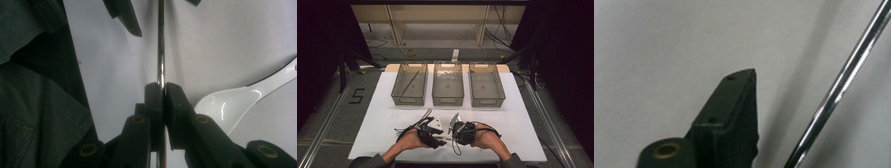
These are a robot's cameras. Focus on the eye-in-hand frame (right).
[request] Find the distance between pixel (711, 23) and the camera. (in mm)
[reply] 147 mm.
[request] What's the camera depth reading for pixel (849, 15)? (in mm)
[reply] 142 mm.
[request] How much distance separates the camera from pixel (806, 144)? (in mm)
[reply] 122 mm.
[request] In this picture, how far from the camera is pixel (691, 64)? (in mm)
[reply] 141 mm.
